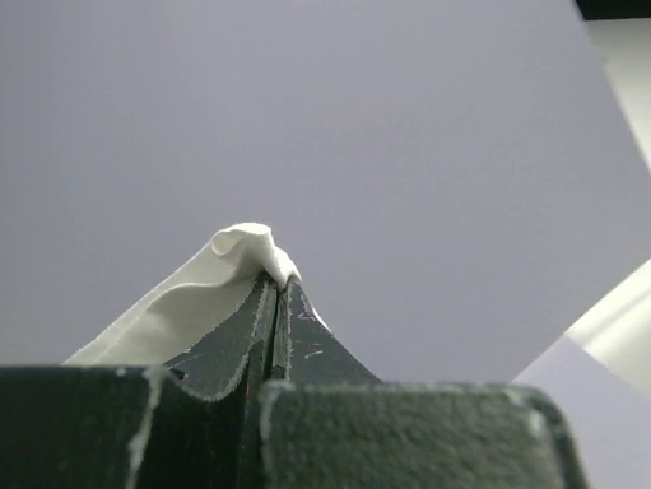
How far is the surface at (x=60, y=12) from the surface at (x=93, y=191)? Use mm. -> about 244 mm
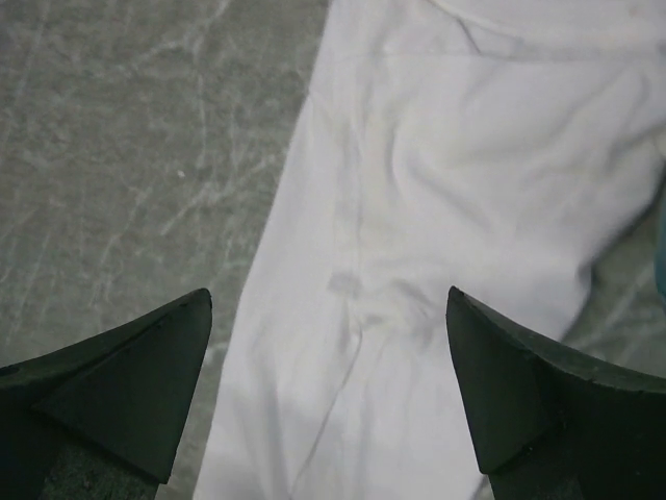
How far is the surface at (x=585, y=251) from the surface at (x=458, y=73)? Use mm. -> about 149 mm
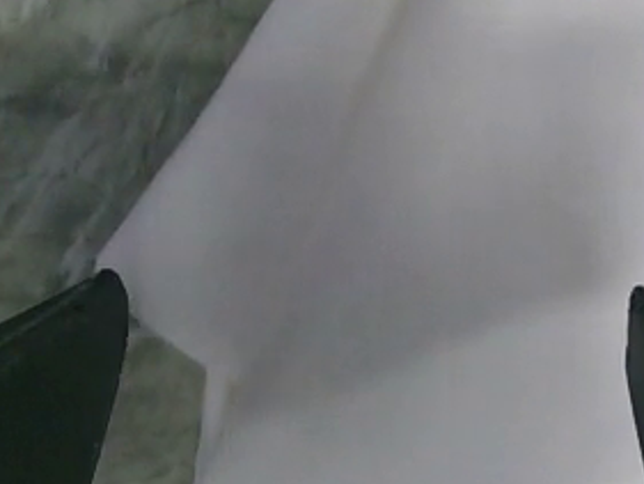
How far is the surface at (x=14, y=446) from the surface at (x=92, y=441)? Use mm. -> about 27 mm
